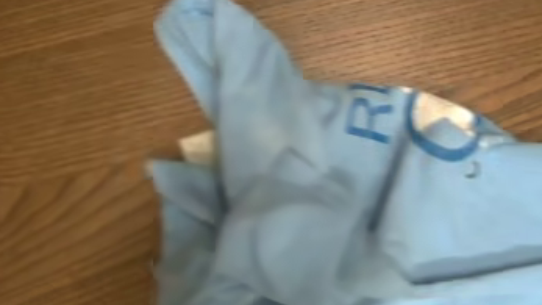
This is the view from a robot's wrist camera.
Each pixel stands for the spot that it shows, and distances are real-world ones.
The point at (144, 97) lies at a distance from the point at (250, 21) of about 9.1 centimetres.
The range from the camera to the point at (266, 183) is 34.9 centimetres.
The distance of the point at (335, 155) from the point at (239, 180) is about 6.7 centimetres.
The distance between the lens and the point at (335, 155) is 34.7 centimetres.
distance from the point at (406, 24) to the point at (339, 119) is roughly 8.3 centimetres
